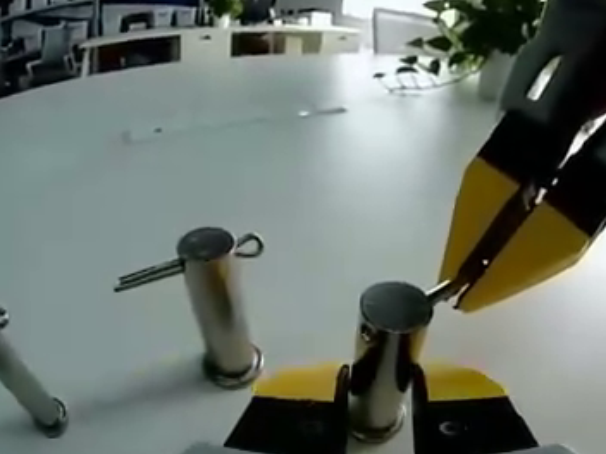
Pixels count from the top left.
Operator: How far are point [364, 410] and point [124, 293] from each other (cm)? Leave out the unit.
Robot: 14.0
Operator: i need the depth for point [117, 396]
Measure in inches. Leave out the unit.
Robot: 5.1
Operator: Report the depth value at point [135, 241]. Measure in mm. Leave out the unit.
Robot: 222
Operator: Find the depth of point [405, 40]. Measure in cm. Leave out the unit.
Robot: 148.0
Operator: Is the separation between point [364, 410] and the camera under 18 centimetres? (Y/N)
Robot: Y
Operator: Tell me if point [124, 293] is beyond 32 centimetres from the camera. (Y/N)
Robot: N
